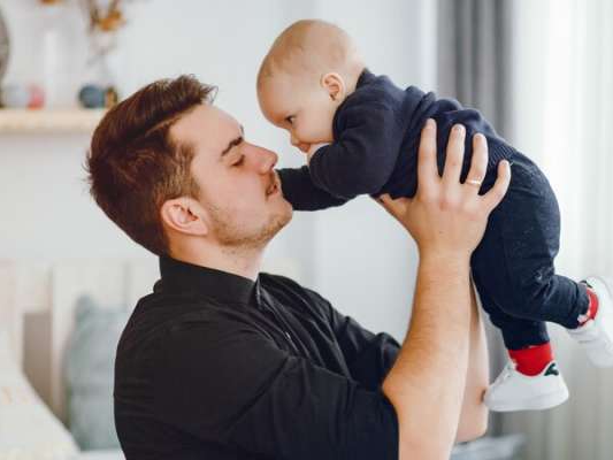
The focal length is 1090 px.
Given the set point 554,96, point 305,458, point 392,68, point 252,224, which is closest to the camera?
point 305,458

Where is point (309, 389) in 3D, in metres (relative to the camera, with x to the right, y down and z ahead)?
(0.00, 0.20, 1.39)

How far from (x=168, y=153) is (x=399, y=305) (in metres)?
2.20

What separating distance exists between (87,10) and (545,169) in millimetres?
1506

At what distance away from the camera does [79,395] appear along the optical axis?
3223 millimetres

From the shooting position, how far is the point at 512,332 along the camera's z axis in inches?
70.0

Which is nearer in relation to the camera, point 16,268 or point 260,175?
point 260,175

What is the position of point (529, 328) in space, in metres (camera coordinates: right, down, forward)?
(0.36, 0.16, 1.76)

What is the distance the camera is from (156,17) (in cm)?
359

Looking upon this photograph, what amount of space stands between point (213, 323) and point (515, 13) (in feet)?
6.75

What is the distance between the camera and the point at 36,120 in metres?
3.23

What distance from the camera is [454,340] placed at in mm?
1467

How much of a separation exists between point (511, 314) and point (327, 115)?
42 cm

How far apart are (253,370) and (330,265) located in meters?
2.34

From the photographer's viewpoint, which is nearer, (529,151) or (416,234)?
(416,234)

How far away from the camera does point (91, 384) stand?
3215mm

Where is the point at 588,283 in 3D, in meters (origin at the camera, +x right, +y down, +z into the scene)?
(0.47, 0.09, 1.79)

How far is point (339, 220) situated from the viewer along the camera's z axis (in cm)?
372

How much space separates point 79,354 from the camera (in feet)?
10.7

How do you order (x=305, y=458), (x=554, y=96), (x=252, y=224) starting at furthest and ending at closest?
(x=554, y=96) > (x=252, y=224) > (x=305, y=458)

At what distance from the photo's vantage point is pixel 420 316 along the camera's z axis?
149cm

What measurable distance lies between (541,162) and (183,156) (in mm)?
1721

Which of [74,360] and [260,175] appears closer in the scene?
[260,175]
